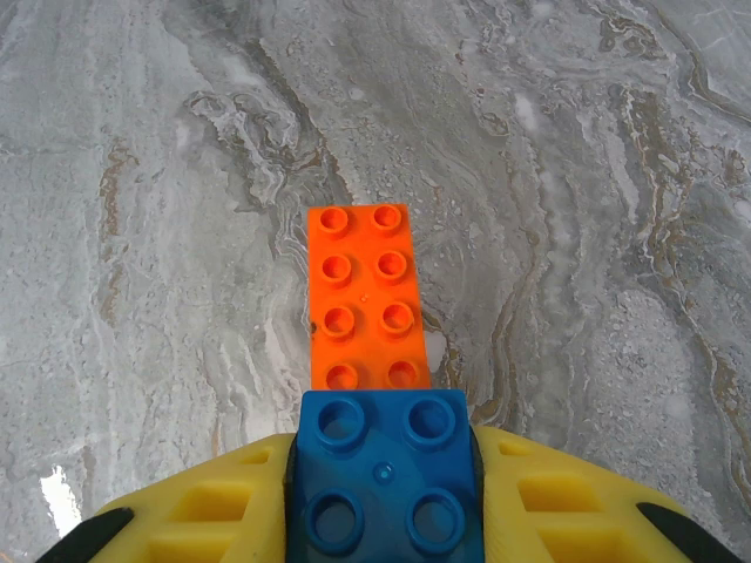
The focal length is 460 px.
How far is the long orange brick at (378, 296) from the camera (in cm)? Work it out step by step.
True span ≈ 3.1 cm
Edges: (308, 299), (417, 295)
Span in the image = √((417 - 308)² + (299 - 295)²) = 109 px
Depth = focal length · true span / span in the image = 460 · 3.1 / 109 = 13.1 cm
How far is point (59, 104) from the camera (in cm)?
29.2
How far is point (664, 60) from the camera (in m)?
0.334
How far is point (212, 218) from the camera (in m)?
0.262
